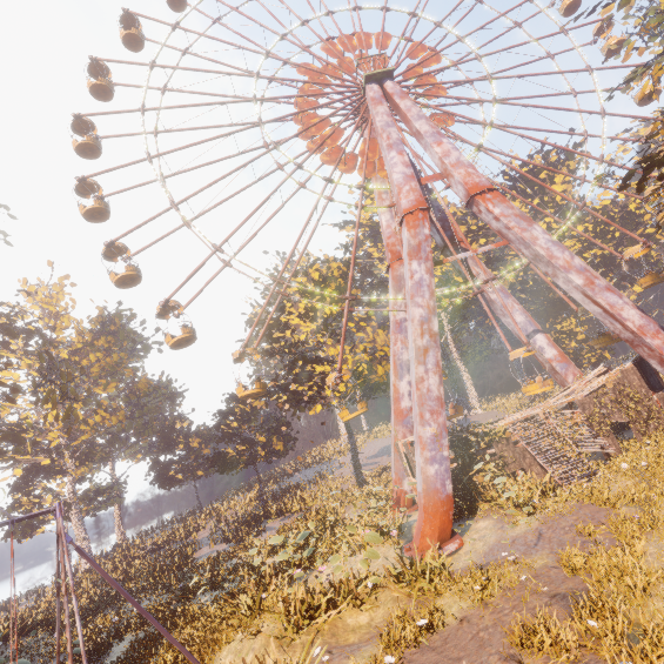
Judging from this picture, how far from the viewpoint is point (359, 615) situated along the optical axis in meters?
12.0

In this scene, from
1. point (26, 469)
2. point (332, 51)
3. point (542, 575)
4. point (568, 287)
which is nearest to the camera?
point (542, 575)

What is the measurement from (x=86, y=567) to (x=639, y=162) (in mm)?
52640

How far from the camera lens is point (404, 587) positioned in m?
12.0

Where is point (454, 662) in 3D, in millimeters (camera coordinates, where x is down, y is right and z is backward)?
(6993, 2625, -8254)

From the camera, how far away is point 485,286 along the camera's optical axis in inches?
1024

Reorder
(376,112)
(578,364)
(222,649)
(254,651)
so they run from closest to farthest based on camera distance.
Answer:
(254,651), (222,649), (376,112), (578,364)

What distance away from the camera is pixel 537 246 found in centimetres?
1962

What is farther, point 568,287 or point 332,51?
point 332,51

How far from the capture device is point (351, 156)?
2719 cm

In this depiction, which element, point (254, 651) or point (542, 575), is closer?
point (542, 575)

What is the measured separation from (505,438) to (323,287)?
18045 millimetres

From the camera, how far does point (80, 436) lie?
38643mm

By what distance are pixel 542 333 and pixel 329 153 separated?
19880 millimetres

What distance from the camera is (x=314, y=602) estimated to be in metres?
11.7

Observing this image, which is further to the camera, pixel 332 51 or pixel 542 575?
pixel 332 51

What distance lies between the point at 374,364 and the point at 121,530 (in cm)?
4036

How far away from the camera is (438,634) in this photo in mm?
9211

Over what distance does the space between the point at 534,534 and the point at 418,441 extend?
5168 mm

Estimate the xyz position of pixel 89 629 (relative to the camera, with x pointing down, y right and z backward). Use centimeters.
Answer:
(1552, -1264, -2103)

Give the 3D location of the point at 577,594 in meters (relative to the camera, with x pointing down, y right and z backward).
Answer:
(6.00, 5.67, -8.74)

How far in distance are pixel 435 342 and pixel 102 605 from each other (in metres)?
25.0

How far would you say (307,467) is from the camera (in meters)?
52.2
